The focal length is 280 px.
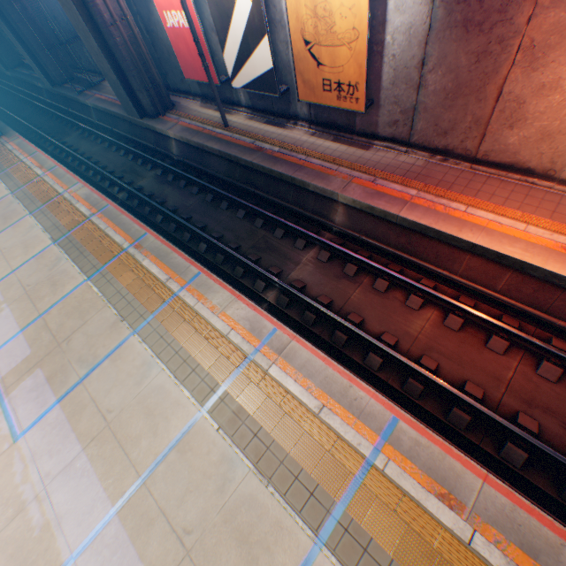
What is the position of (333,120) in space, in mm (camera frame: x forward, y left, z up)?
(10477, -1883, 6008)

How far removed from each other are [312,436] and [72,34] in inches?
1129

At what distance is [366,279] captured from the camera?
8.40 meters

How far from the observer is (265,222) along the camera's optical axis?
417 inches

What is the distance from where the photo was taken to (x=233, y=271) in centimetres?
960

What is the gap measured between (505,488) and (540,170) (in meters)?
7.55

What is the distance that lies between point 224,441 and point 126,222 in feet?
27.7

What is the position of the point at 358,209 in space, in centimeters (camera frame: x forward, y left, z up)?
(884, -236, 231)

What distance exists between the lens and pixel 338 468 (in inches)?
194

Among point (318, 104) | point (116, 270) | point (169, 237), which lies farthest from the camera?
point (169, 237)

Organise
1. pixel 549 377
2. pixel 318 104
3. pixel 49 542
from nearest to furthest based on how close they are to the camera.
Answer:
1. pixel 49 542
2. pixel 549 377
3. pixel 318 104

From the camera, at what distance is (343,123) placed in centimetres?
1027

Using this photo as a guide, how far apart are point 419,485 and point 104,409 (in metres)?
6.48

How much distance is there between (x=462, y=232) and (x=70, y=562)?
34.6 feet

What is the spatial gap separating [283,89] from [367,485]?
1231 cm

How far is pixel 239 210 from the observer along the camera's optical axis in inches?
438

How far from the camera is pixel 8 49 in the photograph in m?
27.6

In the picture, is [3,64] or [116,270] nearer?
[116,270]

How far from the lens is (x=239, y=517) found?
4.80 meters

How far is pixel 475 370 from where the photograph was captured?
650cm

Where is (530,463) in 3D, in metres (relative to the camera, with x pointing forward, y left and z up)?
(5.43, -4.74, -3.47)

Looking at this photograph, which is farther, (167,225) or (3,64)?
(3,64)

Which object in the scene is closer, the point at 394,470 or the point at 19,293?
the point at 394,470
